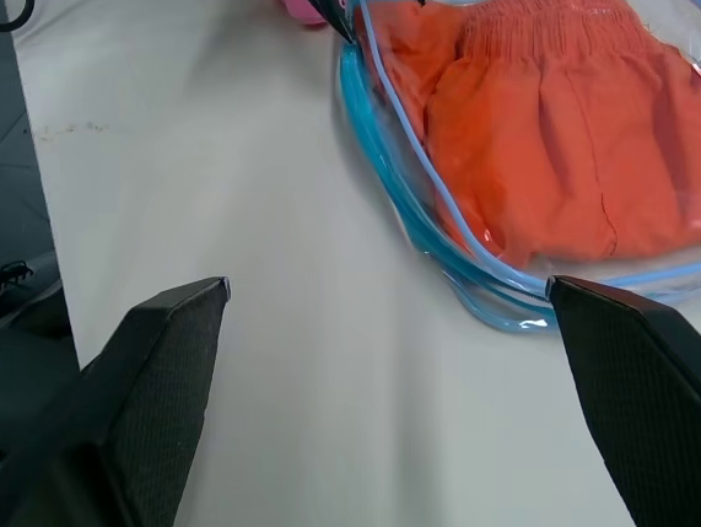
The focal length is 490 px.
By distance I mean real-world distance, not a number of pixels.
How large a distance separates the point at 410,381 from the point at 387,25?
0.201 m

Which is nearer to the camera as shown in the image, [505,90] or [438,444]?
[438,444]

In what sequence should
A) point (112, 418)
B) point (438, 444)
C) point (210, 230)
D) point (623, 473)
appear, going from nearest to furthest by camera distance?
point (112, 418) → point (623, 473) → point (438, 444) → point (210, 230)

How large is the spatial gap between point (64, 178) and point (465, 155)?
21.6 centimetres

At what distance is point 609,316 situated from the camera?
0.260 feet

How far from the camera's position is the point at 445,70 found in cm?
26.3

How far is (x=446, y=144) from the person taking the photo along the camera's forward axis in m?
0.231

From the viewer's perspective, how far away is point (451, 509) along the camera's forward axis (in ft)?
0.559

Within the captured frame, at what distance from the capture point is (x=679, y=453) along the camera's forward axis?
0.207 ft

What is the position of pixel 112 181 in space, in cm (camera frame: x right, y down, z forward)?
(-13.1, -4.5, 26.4)

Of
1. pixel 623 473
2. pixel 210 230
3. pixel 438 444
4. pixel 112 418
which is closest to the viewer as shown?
pixel 112 418

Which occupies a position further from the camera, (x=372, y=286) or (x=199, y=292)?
(x=372, y=286)

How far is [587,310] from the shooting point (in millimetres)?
88

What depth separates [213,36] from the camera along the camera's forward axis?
330mm

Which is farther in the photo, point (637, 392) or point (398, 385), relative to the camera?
point (398, 385)

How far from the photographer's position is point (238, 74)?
12.11 inches

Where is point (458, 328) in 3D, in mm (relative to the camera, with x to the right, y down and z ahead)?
(46, 28, 208)

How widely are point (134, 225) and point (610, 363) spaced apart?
0.757ft

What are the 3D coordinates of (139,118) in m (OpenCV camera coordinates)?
(-0.128, -0.088, 0.289)

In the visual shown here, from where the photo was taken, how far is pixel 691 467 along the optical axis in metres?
0.061

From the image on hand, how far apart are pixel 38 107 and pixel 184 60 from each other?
95 mm

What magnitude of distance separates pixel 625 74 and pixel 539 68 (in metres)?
0.047

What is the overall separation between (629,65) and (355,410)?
23.3cm
